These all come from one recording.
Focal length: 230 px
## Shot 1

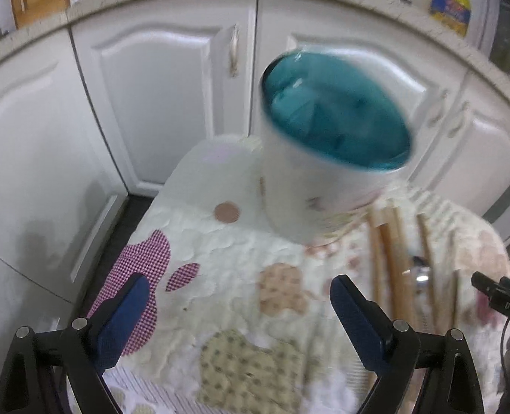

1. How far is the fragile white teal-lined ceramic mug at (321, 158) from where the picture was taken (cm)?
around 12.1 cm
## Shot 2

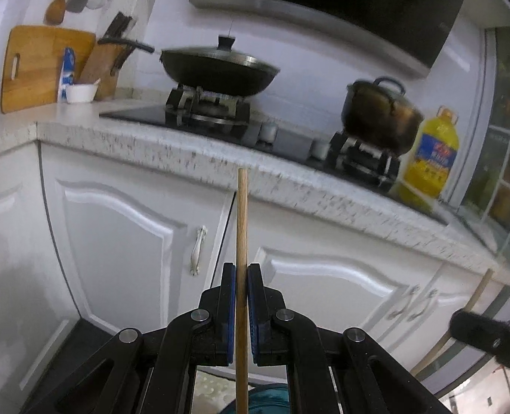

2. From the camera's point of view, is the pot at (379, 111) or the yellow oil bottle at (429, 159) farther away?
the yellow oil bottle
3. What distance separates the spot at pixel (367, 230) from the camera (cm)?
around 30.5 cm
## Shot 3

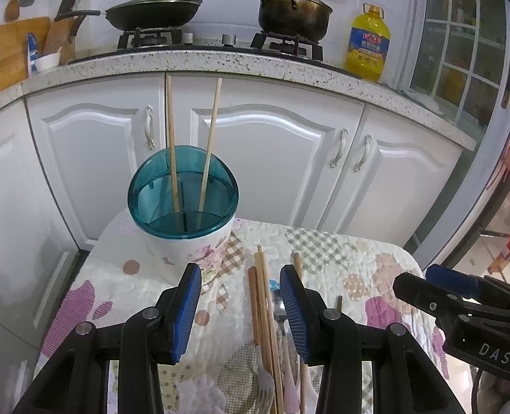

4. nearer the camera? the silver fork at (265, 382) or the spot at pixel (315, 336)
the spot at pixel (315, 336)
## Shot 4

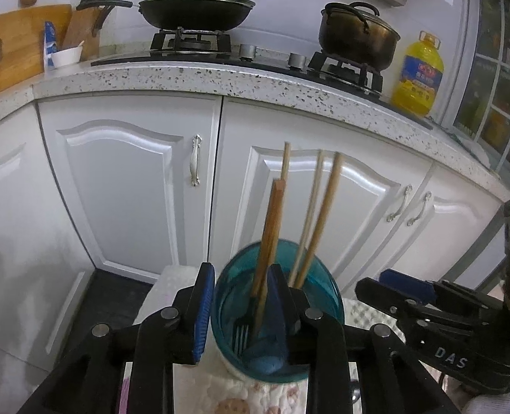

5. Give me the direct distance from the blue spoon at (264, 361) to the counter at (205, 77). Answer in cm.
around 35.4 cm
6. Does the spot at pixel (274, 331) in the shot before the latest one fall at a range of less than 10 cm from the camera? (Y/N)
N
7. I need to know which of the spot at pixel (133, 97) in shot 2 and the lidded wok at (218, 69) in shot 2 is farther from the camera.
the spot at pixel (133, 97) in shot 2
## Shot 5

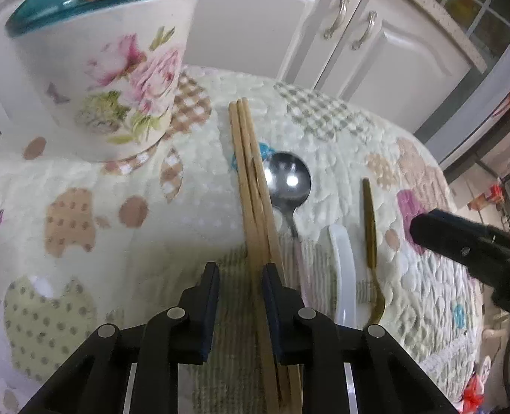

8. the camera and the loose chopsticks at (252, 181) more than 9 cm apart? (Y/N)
Y
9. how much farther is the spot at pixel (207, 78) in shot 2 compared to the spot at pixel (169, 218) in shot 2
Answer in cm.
around 9.6 cm
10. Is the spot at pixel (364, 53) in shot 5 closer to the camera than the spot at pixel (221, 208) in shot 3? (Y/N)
N
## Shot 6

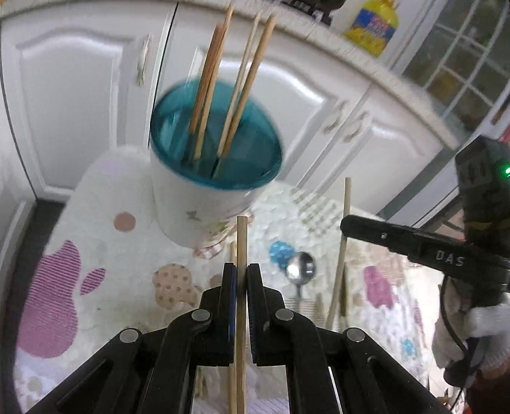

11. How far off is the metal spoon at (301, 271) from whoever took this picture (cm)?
around 26.4 cm
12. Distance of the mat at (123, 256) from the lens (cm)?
around 20.4 cm
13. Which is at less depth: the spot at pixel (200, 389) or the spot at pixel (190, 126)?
the spot at pixel (200, 389)
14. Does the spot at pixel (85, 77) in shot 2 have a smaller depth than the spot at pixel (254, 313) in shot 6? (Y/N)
N
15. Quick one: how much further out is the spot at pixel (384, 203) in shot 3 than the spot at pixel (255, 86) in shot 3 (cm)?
around 22.6 cm
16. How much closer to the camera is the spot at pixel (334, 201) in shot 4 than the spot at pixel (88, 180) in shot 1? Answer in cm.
8.9 cm
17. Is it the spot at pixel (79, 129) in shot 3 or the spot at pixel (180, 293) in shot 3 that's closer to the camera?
the spot at pixel (180, 293) in shot 3
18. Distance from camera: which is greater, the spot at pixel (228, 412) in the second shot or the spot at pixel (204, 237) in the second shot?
the spot at pixel (204, 237) in the second shot
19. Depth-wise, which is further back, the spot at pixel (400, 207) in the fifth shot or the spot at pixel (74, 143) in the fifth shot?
the spot at pixel (400, 207) in the fifth shot
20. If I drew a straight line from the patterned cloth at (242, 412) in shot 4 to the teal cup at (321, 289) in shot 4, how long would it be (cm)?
around 17.2 cm
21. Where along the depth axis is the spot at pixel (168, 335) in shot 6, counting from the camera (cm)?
around 6.5 cm
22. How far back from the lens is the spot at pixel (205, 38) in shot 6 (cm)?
around 33.4 cm
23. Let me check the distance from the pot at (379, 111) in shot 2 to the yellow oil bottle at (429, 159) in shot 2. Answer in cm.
around 40.9 cm
